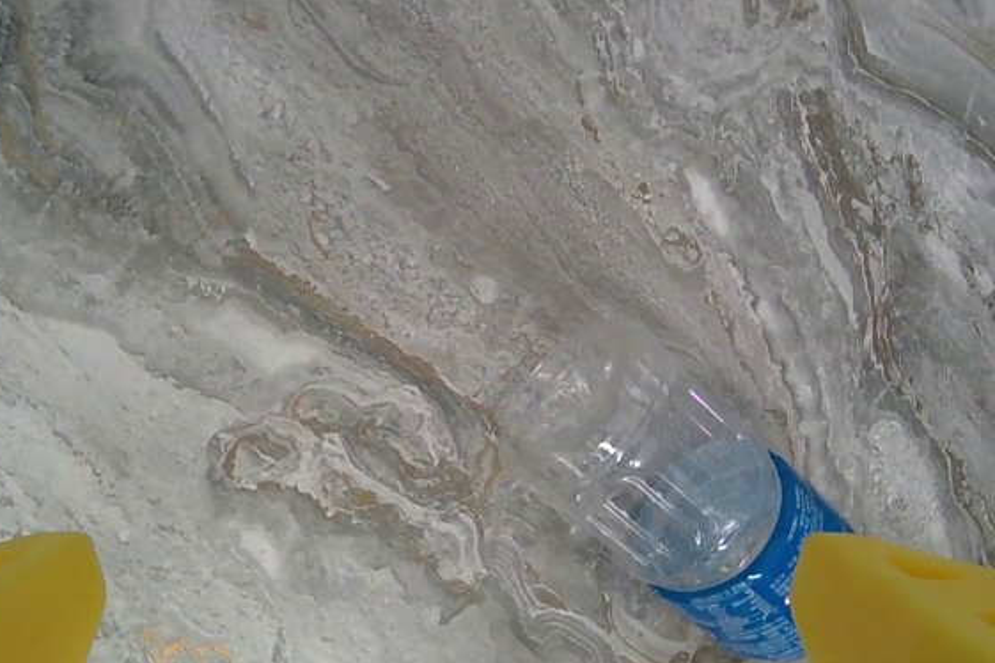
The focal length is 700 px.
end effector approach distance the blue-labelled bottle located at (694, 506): 11 centimetres
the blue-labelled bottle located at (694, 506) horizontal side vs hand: Right
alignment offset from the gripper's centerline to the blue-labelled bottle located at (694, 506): Right 8 centimetres / down 9 centimetres
